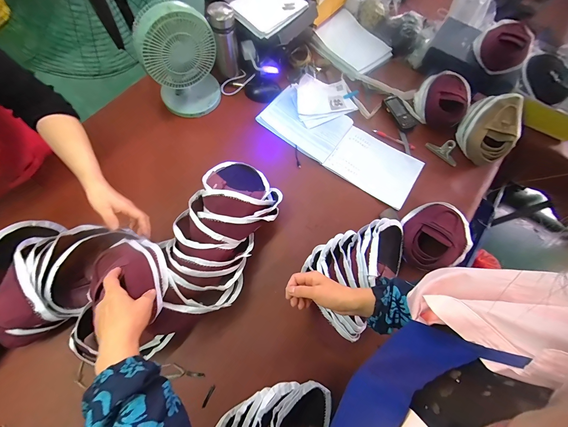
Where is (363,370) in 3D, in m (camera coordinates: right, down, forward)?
(0.106, 0.208, 0.323)

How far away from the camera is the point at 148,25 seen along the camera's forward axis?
60.4cm

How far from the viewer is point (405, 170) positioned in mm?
858

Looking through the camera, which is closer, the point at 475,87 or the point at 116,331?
the point at 116,331

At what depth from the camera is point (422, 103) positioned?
919mm

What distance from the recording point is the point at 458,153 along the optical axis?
0.876 metres

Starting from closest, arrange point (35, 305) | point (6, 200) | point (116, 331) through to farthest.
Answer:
point (116, 331), point (35, 305), point (6, 200)

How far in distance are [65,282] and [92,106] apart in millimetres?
1673

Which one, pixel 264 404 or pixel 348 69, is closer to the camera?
pixel 264 404

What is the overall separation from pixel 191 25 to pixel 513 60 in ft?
3.798

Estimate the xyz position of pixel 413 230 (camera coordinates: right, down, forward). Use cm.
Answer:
(36.9, 4.9, 69.4)

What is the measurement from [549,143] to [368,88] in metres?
0.792

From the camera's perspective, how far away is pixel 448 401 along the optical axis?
0.207 meters

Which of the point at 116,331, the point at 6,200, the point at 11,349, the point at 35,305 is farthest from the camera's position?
the point at 6,200

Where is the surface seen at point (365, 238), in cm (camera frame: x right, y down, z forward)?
(20.4, 6.3, 61.2)

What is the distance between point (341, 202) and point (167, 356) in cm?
65.0

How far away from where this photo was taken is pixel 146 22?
0.602 meters

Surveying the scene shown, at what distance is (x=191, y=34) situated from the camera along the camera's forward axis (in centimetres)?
67.8

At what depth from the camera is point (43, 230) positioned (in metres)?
0.607

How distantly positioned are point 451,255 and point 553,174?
3.069ft

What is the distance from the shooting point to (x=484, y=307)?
240mm

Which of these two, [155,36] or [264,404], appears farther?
[155,36]

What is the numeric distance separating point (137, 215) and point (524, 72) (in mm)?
1355
